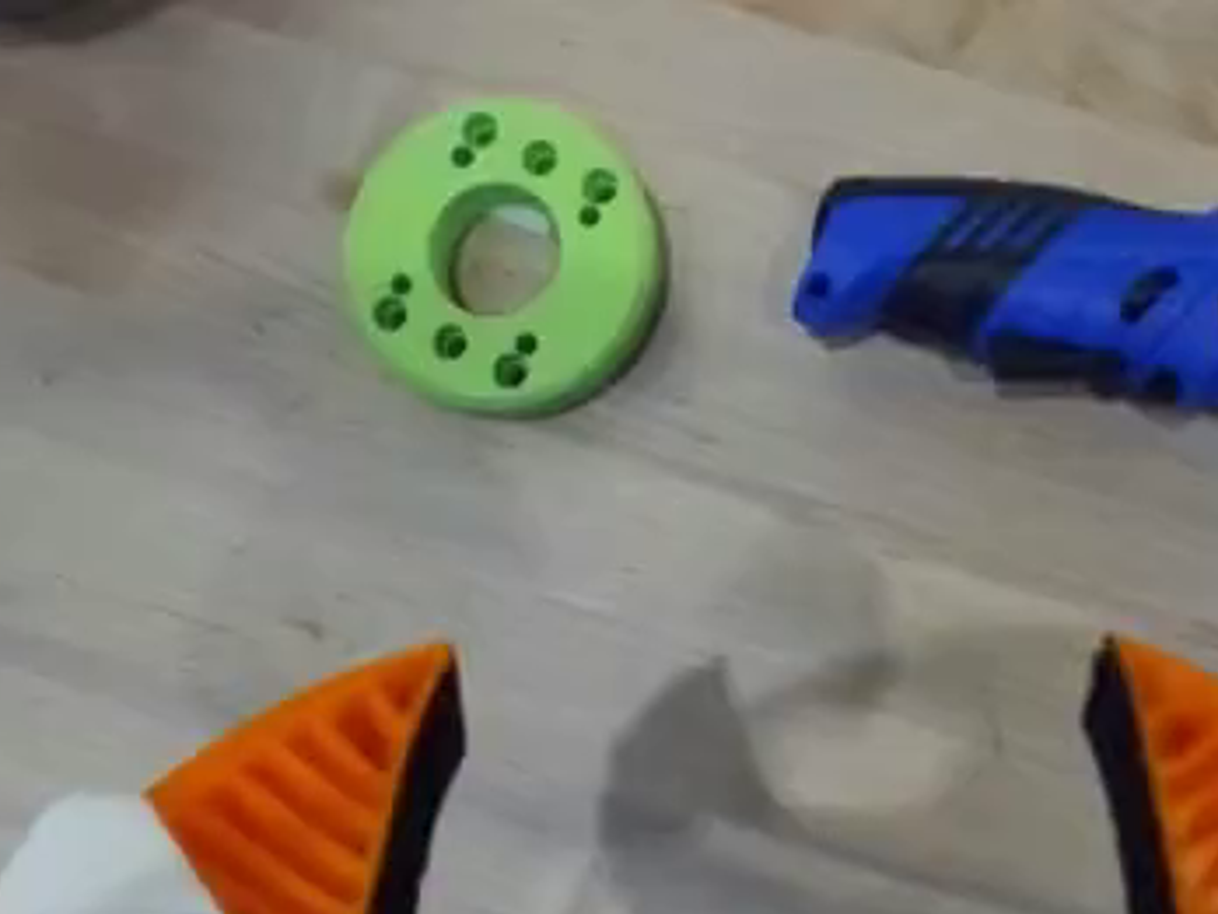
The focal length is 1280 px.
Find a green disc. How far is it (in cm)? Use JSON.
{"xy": [491, 155], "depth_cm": 35.9}
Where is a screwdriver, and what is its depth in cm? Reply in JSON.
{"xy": [1167, 309], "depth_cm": 32.3}
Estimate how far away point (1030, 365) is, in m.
0.342
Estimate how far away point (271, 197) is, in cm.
38.5
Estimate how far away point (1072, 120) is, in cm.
36.9
